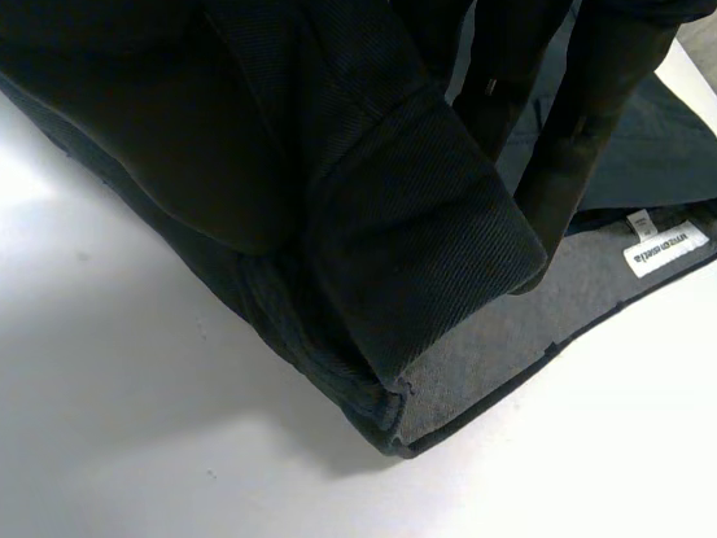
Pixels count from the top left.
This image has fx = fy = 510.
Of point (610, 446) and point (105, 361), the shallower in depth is point (105, 361).
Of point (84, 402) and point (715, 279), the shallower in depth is point (84, 402).
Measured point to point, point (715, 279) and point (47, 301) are 38.2 cm apart.
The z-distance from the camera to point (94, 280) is 12.9 cm.
